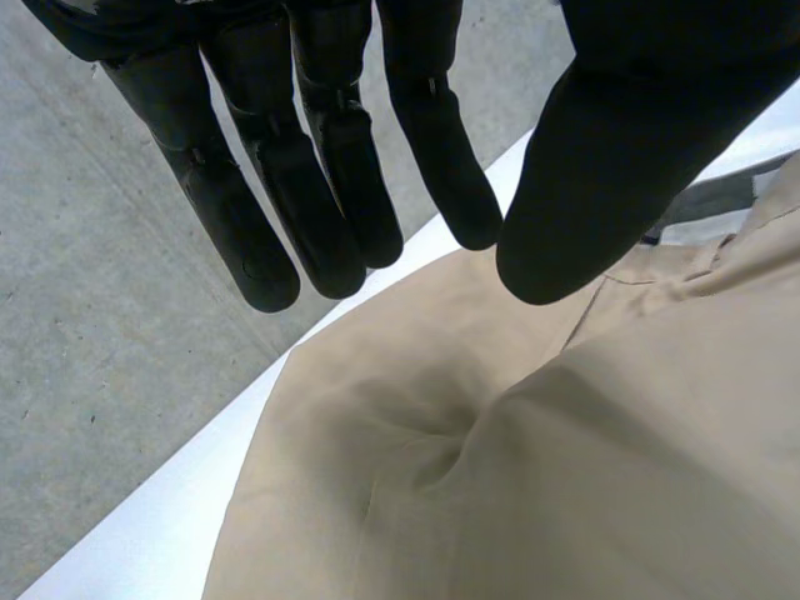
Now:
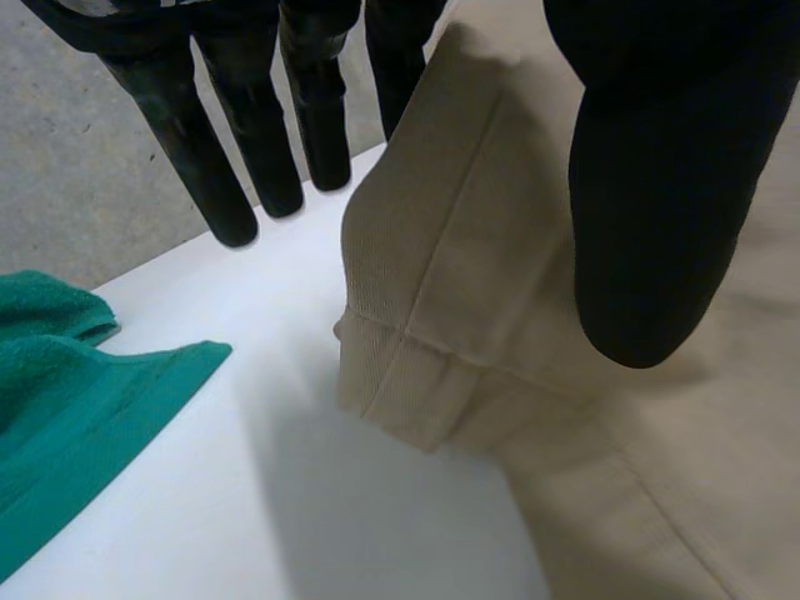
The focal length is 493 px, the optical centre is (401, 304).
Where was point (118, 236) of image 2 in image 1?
[71, 503]
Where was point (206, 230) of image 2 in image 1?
[159, 466]
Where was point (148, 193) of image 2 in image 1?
[94, 452]
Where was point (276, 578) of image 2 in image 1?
out of view
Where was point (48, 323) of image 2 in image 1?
out of view
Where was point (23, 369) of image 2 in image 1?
out of view
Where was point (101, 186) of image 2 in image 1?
[47, 462]
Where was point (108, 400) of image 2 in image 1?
out of view
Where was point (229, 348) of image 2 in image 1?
out of view
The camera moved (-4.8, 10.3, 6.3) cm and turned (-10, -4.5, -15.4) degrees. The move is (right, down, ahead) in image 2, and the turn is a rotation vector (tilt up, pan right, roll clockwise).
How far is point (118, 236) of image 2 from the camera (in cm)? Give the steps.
Match in image 1: (71, 503)
Lens distortion: small
Corrected for the turn = (71, 503) rotated by (10, 4.5, 15.4) degrees = (109, 323)
Shift in y = 323 - 236 = 87 px
Pixels from centre = 323 - 304 = 19 px
Depth = (focal length * move down - pixels from centre * move ahead) / shift = (493 * 10.3 - 19 * 6.3) / 87 = (5077.9 - 119.7) / 87 = 4958.2 / 87 = 57.0 cm
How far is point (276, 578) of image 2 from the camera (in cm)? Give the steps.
Match in image 1: out of view, so can't triangulate
Depth by eye ≈ 14.1 cm
